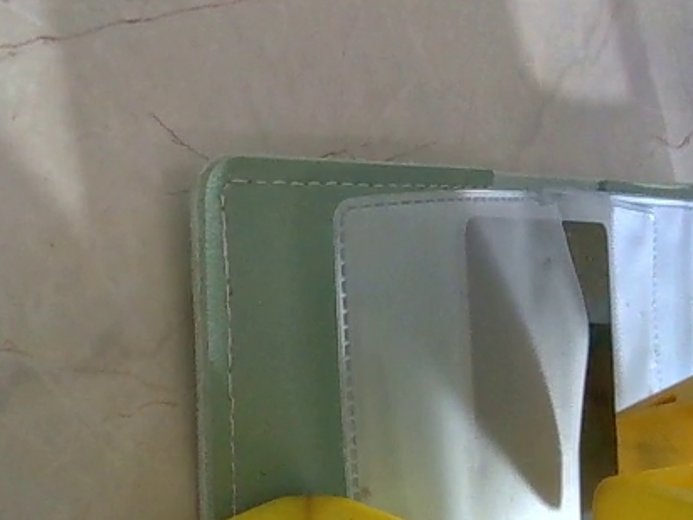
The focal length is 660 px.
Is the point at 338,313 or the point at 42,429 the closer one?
the point at 42,429

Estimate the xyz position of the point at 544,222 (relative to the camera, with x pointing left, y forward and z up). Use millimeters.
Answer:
(-39, 133, 7)

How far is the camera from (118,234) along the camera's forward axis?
79 mm

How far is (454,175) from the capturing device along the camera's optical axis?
0.379ft

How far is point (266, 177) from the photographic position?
3.58 inches

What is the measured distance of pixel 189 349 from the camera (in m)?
0.086

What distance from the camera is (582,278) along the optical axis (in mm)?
142

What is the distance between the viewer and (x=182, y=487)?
0.084m

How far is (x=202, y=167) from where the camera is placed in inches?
3.46

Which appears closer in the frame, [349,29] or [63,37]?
[63,37]

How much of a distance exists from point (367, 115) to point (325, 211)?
2.1 centimetres

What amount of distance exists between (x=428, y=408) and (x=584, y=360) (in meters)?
0.049

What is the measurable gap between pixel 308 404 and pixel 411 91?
0.187 feet

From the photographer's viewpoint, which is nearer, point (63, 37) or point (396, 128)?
point (63, 37)

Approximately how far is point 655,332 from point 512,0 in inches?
3.43

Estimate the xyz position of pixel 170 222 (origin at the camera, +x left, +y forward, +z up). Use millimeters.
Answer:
(23, 84, 5)

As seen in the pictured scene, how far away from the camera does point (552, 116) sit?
147mm

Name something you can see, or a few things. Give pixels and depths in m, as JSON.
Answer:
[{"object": "dark strip", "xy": [591, 367], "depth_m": 0.142}]
